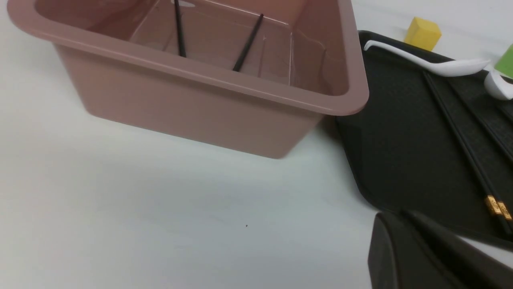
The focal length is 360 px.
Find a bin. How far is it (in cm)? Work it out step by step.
Pixel: (180, 100)
Endpoints: (71, 79), (366, 79)
Size in pixels = 366 - 71 = 295 px
Actual size: about 20.0 cm
Distance from the camera = focal length * actual size / size in pixels = 360 * 20.0 / 295 = 24.4 cm
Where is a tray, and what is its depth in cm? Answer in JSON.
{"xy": [400, 152], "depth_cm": 33.9}
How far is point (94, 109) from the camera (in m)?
0.26
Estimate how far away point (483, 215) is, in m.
0.31
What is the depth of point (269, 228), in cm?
25.3
